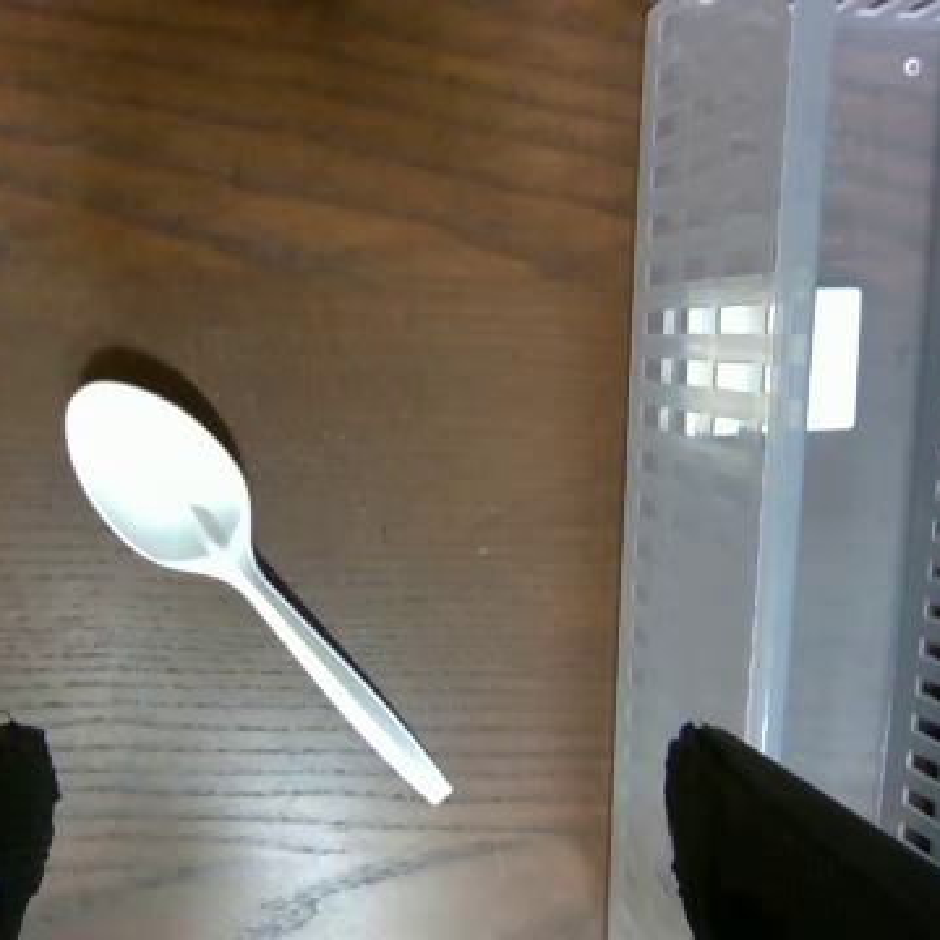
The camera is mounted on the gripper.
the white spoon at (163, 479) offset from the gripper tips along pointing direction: 13.6 centimeters
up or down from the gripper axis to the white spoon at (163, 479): down
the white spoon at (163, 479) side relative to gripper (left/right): left
